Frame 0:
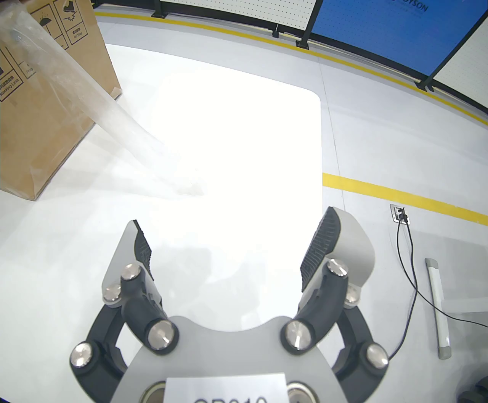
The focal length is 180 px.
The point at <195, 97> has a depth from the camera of 35.8 centimeters.
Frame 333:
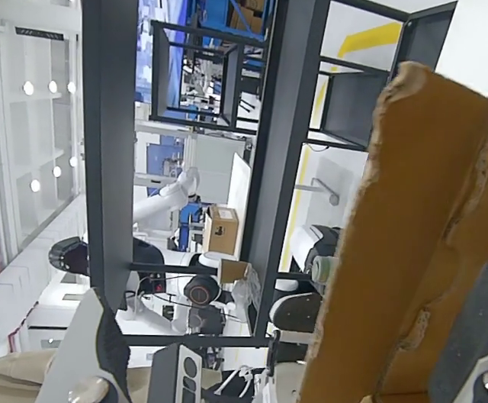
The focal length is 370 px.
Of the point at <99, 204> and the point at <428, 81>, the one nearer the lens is the point at <428, 81>.
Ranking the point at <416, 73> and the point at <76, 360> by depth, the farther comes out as the point at <416, 73>.
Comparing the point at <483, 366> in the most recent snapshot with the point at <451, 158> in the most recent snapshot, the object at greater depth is the point at <451, 158> in the most recent snapshot.
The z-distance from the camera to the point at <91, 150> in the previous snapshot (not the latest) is 27.4 centimeters.
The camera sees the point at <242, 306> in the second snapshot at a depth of 84.3 centimeters.
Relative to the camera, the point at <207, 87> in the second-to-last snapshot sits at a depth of 37.6 centimeters.
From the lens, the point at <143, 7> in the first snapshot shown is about 168.9 centimeters away.
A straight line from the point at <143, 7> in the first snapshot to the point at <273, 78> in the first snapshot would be 160.7 centimeters long.
